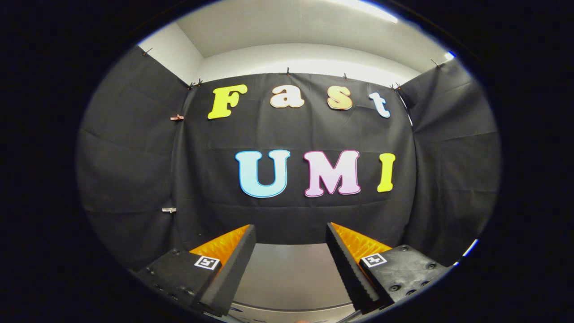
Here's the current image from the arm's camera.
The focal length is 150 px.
If you measured straight from the surface at (192, 93) to the surface at (305, 99) with a ruler, what would you get? (in centimetres) Answer in JSON.
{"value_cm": 93}

If you measured straight from the surface at (187, 106) to the surface at (314, 197) with a ruler, what would you get? (in centimetres) Answer in JSON.
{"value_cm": 121}

If you measured straight from the surface at (316, 201) to the surface at (369, 80) with a ruler, what would you get? (in centimetres) Answer in JSON.
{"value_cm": 112}

